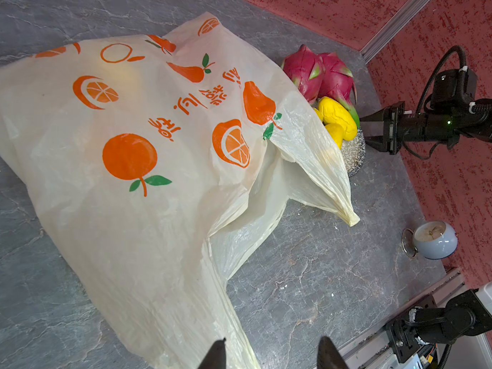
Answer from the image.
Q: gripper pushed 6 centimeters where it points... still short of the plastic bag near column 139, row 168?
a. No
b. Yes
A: b.
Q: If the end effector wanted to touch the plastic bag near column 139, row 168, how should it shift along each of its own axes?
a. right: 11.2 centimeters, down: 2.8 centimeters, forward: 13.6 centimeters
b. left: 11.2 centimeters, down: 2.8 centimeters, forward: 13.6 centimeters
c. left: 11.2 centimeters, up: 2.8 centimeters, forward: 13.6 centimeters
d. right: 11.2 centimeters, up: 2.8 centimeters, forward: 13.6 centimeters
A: c.
